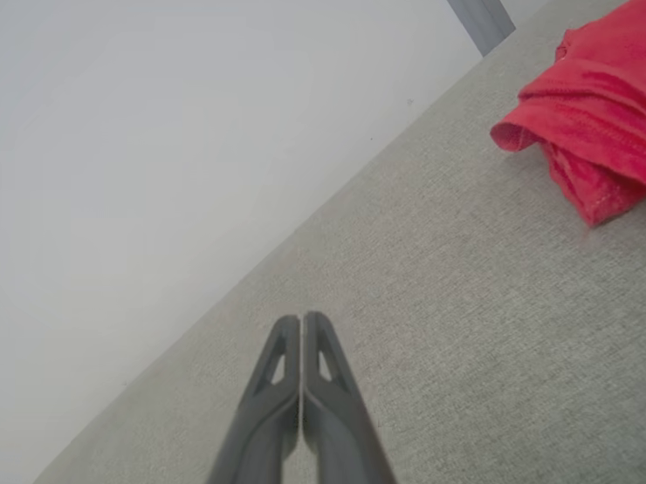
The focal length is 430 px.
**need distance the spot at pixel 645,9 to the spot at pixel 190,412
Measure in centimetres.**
40

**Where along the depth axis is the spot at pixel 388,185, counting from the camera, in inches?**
14

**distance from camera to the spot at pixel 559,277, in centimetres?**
20

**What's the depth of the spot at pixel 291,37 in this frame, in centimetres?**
50

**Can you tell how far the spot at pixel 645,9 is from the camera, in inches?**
8

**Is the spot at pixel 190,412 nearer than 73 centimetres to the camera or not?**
Yes.

